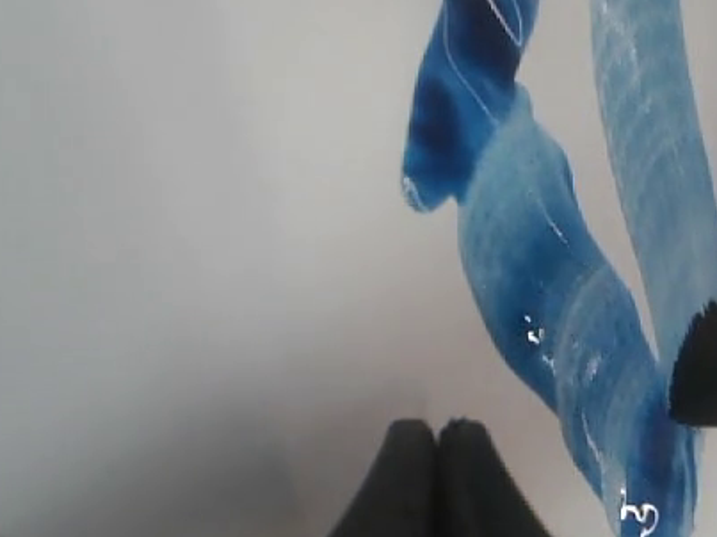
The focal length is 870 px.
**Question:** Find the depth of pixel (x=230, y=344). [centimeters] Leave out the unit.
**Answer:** 11.8

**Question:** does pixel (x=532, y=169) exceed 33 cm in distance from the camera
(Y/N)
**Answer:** N

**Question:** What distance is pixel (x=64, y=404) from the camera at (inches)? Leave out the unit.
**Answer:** 4.1

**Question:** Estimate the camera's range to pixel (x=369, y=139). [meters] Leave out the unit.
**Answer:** 0.132

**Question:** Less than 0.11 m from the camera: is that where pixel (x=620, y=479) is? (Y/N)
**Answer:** N

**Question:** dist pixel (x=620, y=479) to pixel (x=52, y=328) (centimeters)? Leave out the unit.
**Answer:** 12.6

